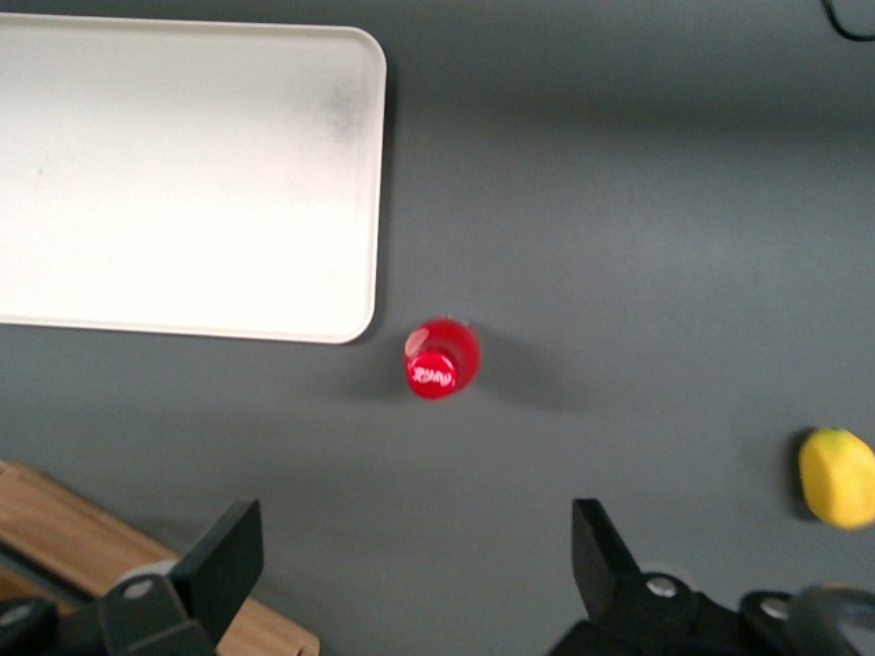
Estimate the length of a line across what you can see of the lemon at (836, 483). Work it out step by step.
True size ~ 7.9 cm
Edges: (836, 428), (836, 526)
Apparent size = 526 - 428 = 98 px
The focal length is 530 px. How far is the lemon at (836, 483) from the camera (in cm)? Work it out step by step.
Distance = focal length * true size / apparent size = 530 * 7.9 / 98 = 42.7 cm
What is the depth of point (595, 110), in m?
0.446
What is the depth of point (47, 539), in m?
0.422
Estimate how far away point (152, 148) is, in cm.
46.1
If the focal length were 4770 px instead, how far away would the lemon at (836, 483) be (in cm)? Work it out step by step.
Distance = focal length * true size / apparent size = 4770 * 7.9 / 98 = 384.5 cm
